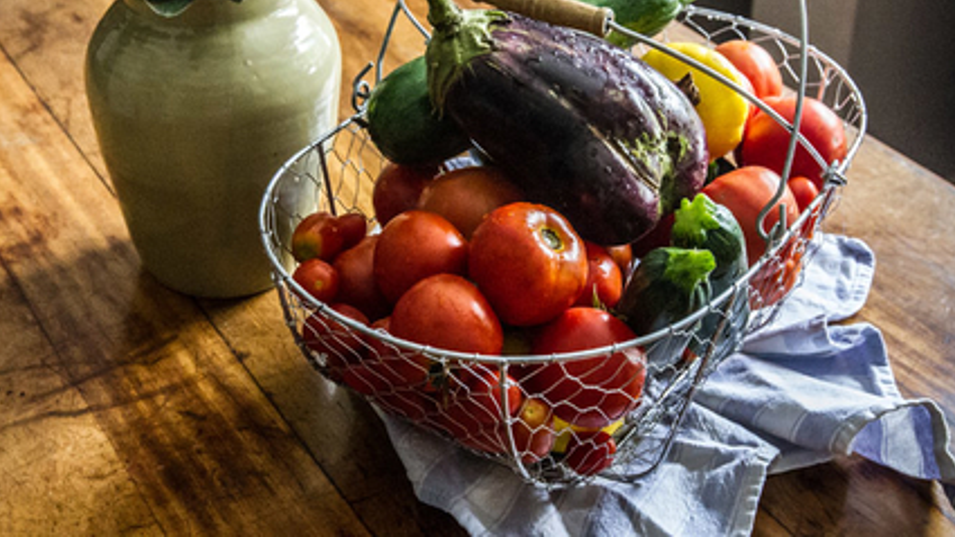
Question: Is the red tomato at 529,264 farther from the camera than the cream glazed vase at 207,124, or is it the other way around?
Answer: Between the red tomato at 529,264 and the cream glazed vase at 207,124, the object deeper in the scene is the cream glazed vase.

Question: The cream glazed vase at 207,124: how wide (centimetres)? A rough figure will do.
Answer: Edge to edge, the cream glazed vase at 207,124 spans 16 centimetres.

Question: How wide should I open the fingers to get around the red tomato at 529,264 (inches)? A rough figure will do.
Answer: In reality, the red tomato at 529,264 is 3 inches wide.

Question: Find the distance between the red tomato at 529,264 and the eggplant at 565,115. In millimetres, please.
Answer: The actual distance between the red tomato at 529,264 and the eggplant at 565,115 is close to 105 millimetres.

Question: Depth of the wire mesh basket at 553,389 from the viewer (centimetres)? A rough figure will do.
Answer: From the viewpoint of this photo, the wire mesh basket at 553,389 is 115 centimetres away.

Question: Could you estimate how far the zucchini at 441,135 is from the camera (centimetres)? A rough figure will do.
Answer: Measured from the camera, the zucchini at 441,135 is 128 centimetres away.

